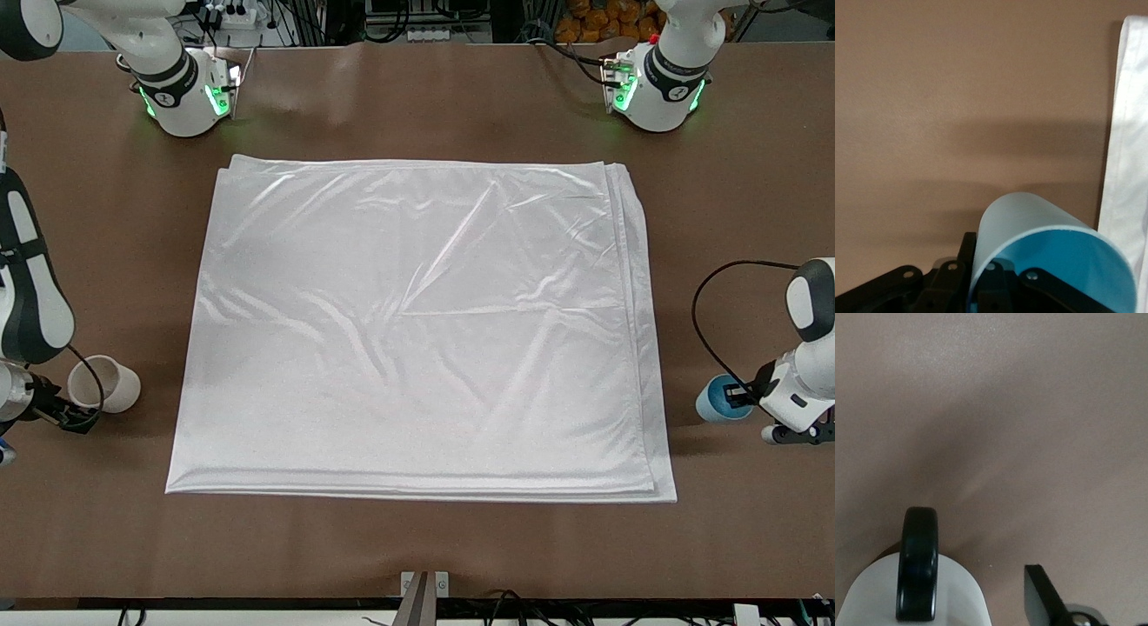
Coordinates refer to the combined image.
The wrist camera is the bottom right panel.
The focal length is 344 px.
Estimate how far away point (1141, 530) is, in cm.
21.8
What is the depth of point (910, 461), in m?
0.204
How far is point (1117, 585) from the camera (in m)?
0.224
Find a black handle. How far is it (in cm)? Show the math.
Location: (919, 560)
Edges: (914, 622), (921, 506)
Size in pixels = √((921 − 914)² + (622 − 506)²) = 116 px
Actual size ≈ 5.1 cm
Depth = focal length × actual size ÷ size in pixels = 344 × 5.1 ÷ 116 = 15.1 cm
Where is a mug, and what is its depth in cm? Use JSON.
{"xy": [875, 606], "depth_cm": 15.8}
